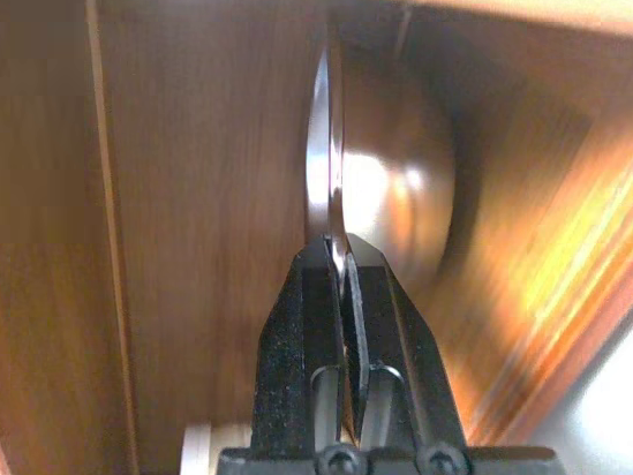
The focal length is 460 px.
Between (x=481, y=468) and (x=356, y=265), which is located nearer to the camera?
(x=481, y=468)

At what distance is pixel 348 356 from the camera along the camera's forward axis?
7.9 cm

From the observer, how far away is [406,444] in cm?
6.7

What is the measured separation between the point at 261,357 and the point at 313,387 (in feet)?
0.033

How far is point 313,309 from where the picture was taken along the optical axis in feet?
0.263

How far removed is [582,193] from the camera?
0.351 feet

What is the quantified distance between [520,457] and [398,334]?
0.078 ft

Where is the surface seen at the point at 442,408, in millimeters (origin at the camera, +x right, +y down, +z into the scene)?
(18, 25, 68)

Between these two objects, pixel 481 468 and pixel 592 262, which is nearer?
pixel 481 468

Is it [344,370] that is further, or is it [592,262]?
[592,262]

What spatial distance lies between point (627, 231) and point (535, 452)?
58mm

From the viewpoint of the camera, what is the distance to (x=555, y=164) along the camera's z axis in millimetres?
115

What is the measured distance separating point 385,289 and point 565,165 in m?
0.061

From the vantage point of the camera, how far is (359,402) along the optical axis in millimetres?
73

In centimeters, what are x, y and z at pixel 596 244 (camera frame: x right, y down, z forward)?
(6.3, 0.2, 10.4)

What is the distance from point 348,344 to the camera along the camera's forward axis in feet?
0.262

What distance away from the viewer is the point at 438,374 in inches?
2.81

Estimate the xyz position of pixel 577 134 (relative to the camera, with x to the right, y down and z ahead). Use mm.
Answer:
(61, -24, 107)

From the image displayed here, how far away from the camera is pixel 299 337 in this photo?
0.247 ft
